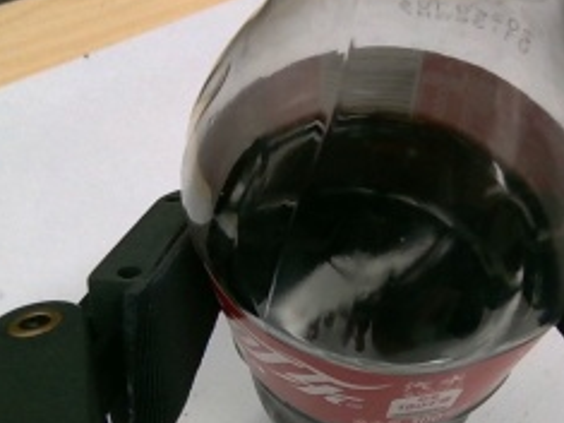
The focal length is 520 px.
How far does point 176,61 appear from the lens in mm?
271

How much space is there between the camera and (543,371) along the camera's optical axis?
0.178m

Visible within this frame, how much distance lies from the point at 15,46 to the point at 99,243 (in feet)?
0.523

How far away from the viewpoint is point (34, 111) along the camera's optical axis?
0.834ft

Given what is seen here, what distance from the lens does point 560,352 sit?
0.181 meters

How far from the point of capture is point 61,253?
0.695 ft

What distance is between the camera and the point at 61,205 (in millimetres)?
225

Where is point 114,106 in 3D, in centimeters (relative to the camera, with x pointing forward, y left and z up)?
(25.5, 7.8, 4.9)

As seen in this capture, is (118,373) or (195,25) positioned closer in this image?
(118,373)

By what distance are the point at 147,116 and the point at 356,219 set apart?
20.1 centimetres

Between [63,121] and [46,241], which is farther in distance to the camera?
[63,121]

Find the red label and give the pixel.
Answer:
(363, 390)

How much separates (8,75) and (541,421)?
301 mm

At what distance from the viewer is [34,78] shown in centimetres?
26.7

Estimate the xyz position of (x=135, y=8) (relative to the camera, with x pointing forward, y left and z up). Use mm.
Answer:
(319, 85, 120)

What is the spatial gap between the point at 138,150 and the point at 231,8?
107 mm

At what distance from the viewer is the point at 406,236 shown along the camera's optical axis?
0.067m
